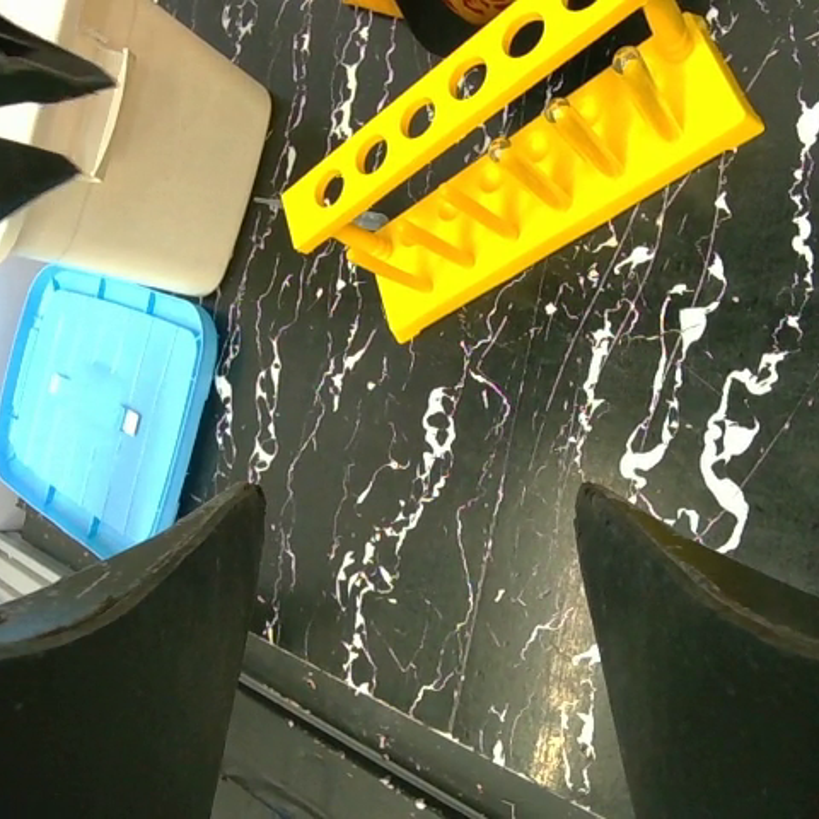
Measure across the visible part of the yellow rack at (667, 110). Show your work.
Physical size ≈ 22.4 cm
Edge pixels: (340, 242), (705, 27)
Size in pixels = √((705 - 340)² + (242 - 27)²) = 424 px
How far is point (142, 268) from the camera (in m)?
0.516
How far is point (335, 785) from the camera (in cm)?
43.0
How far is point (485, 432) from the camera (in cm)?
39.9
